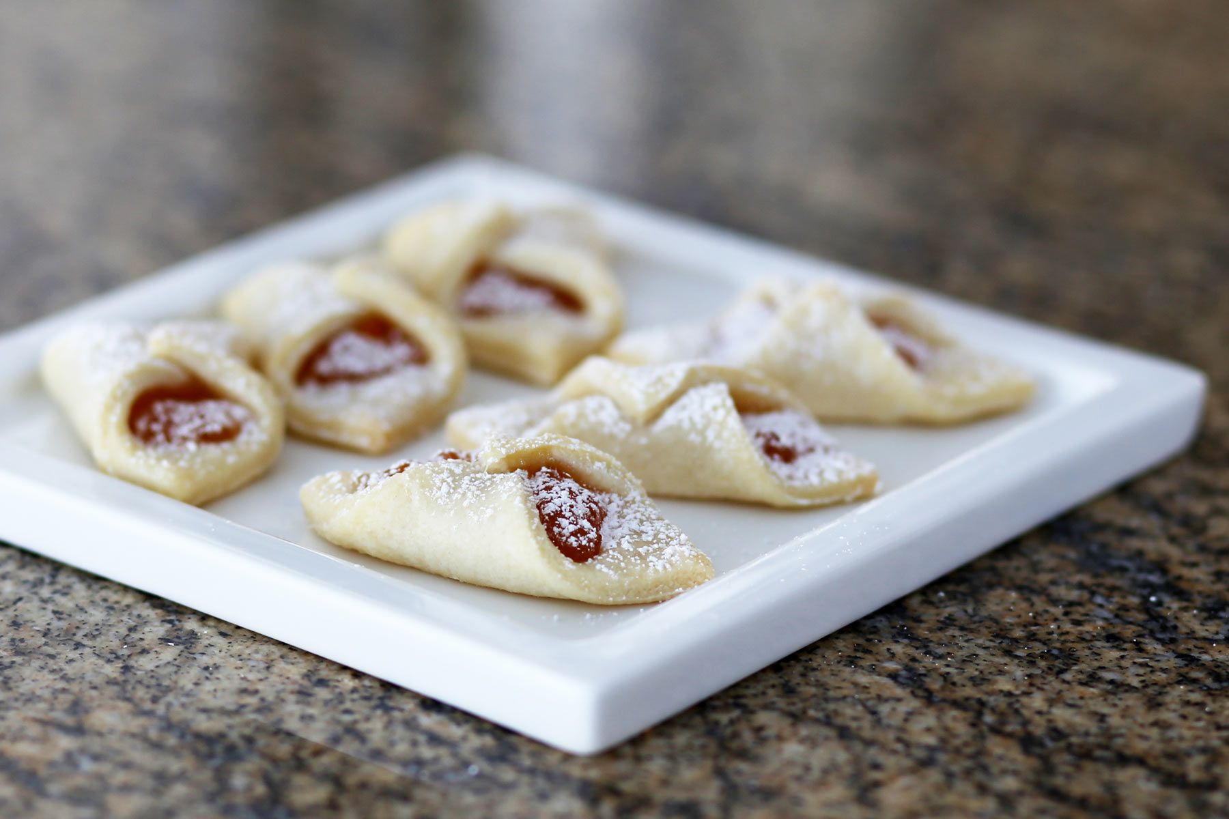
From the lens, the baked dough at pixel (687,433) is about 15.6 in away.
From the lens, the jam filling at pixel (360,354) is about 16.9 in away.
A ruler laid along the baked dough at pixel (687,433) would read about 2.7 in.
